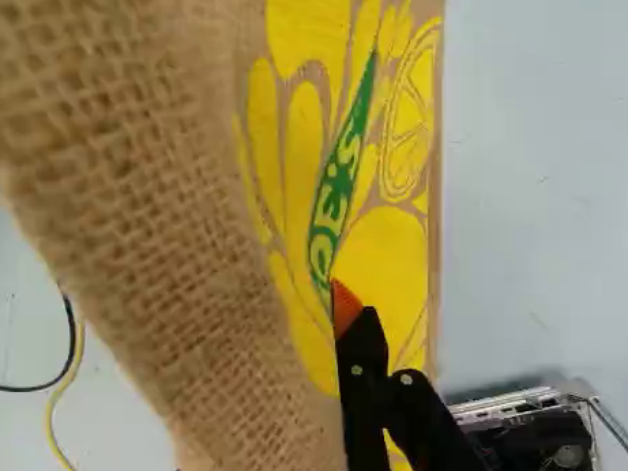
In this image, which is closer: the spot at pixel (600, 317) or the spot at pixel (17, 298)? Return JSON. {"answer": "spot at pixel (600, 317)"}
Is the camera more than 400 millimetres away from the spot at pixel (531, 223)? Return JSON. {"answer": true}
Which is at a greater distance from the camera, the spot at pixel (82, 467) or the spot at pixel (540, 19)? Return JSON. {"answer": "spot at pixel (82, 467)"}
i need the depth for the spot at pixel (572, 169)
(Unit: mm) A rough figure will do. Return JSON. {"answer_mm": 570}
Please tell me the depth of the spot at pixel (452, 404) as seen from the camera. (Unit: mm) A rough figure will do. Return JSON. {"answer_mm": 691}
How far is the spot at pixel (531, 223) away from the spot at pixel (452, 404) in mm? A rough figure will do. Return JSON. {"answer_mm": 420}
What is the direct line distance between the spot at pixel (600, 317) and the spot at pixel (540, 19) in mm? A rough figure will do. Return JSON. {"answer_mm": 575}
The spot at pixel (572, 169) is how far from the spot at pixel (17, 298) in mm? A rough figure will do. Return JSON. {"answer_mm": 1332}
